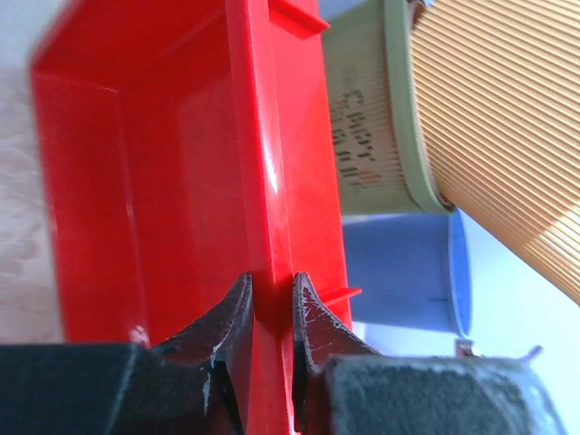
Quick check: how far is pixel (434, 29) from pixel (539, 420) (inches)?
14.6in

Quick check: how far is pixel (278, 230) from pixel (98, 67) (inches)?
8.6in

Quick check: how far is pixel (423, 286) from pixel (152, 72) (inches)?
19.8in

For pixel (434, 29) and pixel (539, 420), how much farther from the camera is the first (inches)?
11.6in

I'd like to know which is nearer the camera: pixel (278, 230) or pixel (152, 72).
pixel (278, 230)

